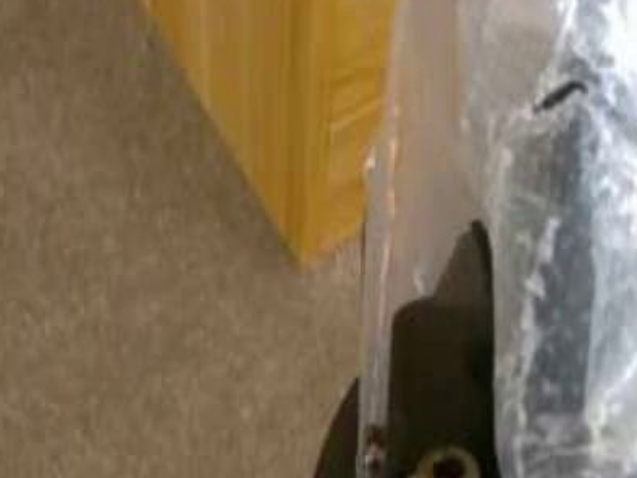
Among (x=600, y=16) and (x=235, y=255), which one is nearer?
(x=600, y=16)

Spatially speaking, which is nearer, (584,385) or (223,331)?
(584,385)

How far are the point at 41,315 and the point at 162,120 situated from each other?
0.471ft

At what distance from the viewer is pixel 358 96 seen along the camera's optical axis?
47.2 centimetres

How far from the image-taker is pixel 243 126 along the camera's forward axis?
0.56 m

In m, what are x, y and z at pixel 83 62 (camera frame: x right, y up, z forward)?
(-0.172, 0.098, 0.625)

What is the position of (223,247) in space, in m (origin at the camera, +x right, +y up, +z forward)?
(-0.062, -0.005, 0.547)

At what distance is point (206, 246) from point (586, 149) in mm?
469

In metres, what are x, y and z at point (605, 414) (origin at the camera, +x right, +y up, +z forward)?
(0.033, -0.015, 0.088)

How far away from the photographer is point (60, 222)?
55.2cm

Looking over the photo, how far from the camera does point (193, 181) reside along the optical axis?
57.5 centimetres

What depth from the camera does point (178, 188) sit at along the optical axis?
571mm

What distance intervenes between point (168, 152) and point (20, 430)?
181mm

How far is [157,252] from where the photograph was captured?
21.42 inches

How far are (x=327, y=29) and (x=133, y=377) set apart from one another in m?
0.20

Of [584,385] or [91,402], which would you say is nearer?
[584,385]

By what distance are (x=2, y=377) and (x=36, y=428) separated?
0.04 m

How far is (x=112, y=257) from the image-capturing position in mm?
541

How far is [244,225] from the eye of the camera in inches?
21.94

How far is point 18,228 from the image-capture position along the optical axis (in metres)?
0.55

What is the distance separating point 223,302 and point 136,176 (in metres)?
0.10
